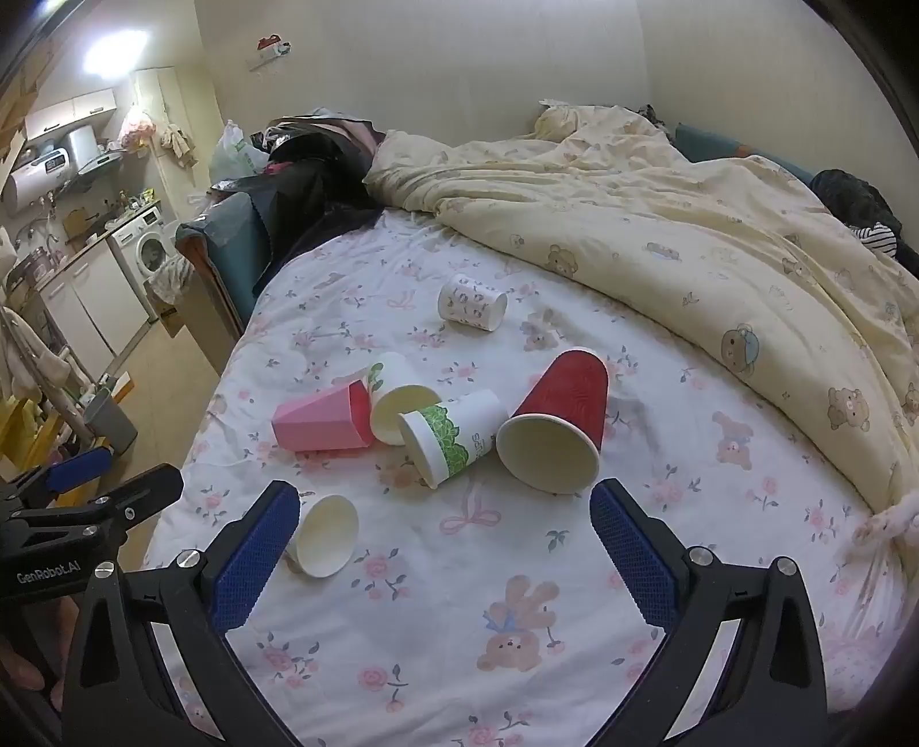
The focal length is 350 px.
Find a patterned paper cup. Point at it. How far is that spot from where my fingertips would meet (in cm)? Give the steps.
Where the fingertips would meet: pixel (448, 479), depth ≈ 12.9 cm
Patterned paper cup: pixel (445, 436), depth ≈ 27.7 cm
Forward = object depth - fingertip depth = 27.7 - 12.9 = 14.8 cm
Right of the fingertips ≈ -0.1 cm
Down from the fingertips ≈ 0.7 cm
Distance = √(forward² + right² + down²) = √(14.8² + (-0.1)² + 0.7²) = 14.8 cm
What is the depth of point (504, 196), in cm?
62.8
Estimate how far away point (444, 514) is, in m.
0.288
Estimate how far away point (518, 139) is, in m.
1.085
